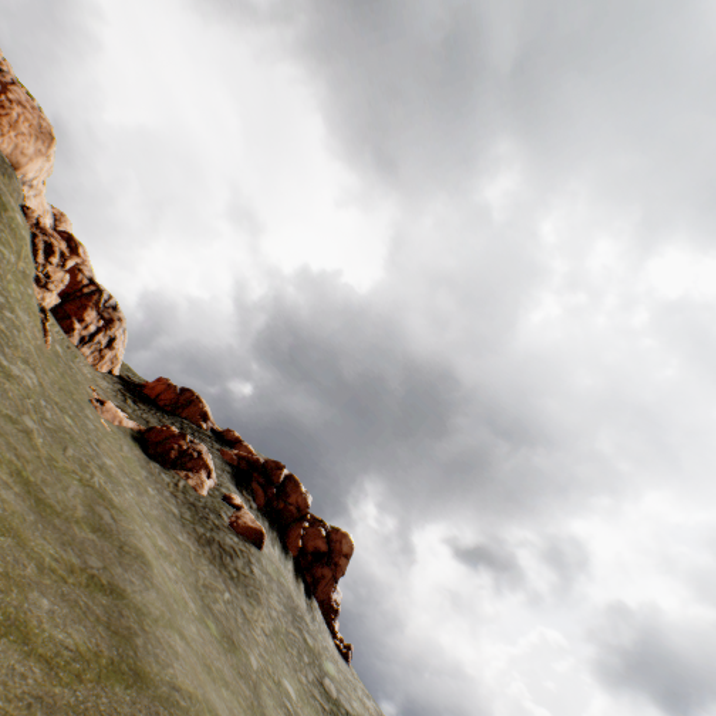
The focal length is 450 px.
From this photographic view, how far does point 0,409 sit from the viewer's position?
15510 mm

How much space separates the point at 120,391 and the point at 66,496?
27.6 meters

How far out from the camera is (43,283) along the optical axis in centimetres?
2968

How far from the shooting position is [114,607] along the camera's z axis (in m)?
12.0

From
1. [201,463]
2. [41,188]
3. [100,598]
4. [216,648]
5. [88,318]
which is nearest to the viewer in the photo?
[100,598]

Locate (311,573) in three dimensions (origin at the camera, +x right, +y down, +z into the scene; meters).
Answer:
(-4.69, 22.35, 47.23)

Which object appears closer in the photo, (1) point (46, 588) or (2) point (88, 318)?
(1) point (46, 588)

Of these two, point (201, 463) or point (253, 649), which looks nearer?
point (253, 649)

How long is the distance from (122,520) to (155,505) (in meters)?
7.59

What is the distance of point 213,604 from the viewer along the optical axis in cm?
2075

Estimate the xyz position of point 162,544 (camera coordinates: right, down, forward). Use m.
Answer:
(-8.51, 8.23, 20.51)

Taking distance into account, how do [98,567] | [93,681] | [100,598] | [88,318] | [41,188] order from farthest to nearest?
[41,188] > [88,318] > [98,567] > [100,598] > [93,681]

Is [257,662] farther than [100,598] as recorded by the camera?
Yes

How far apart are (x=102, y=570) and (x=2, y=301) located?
605 inches

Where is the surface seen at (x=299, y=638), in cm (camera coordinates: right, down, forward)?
(-351, 1699, 2755)

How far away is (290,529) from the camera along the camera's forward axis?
41.9 m

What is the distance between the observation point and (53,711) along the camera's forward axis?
305 inches

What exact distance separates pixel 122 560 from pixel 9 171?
3101 centimetres

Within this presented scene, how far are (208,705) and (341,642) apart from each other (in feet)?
127

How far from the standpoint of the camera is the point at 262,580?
2784cm

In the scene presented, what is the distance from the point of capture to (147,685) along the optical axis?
33.7ft

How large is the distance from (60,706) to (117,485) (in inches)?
546

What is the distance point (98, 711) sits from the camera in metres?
8.48
